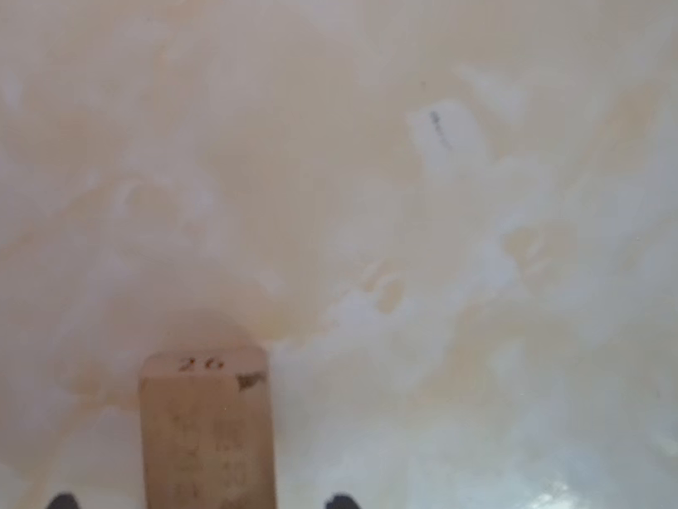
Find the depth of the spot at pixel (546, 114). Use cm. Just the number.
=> 12.2
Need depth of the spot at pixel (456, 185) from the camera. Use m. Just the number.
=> 0.120
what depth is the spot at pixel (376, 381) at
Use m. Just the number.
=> 0.121
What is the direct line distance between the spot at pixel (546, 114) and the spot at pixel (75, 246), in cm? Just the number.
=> 9.8
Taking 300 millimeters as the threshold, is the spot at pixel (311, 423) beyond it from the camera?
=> no
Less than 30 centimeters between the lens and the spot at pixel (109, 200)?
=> yes
